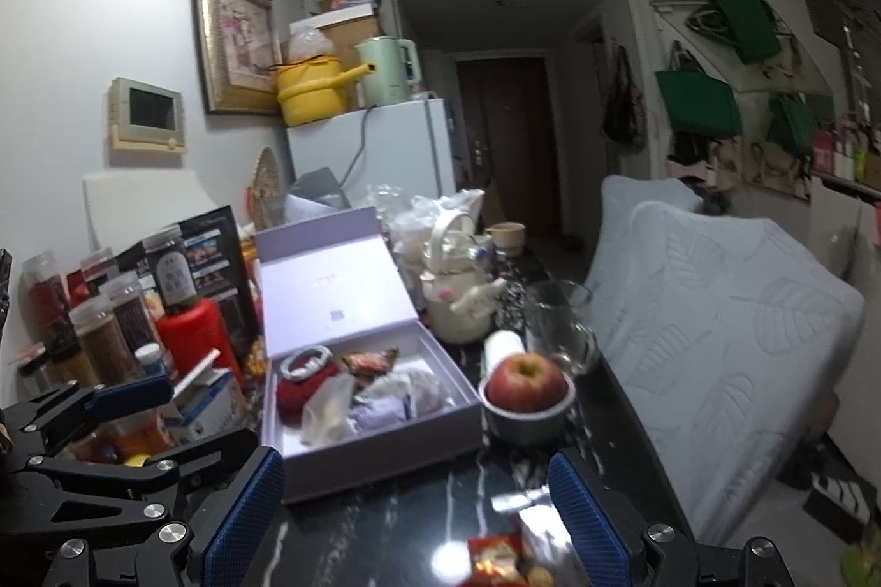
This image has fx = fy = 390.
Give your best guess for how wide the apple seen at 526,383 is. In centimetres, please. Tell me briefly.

roughly 8 cm

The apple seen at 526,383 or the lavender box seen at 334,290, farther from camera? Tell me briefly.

Probably the lavender box.

